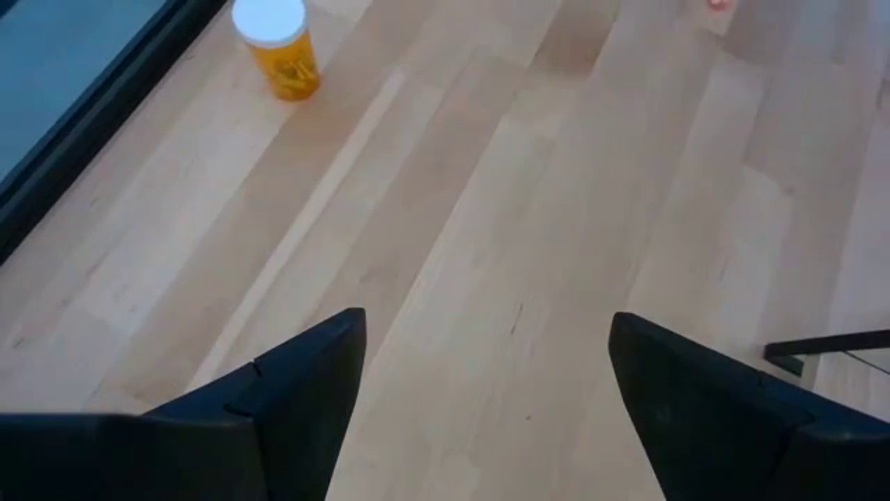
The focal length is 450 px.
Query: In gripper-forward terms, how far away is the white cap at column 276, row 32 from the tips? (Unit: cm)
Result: 21.5 centimetres.
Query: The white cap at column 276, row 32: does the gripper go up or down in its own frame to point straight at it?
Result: Up.
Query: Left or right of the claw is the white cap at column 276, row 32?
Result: Left.
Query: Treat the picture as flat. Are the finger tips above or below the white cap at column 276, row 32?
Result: Below.
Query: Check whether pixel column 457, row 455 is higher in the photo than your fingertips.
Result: No.
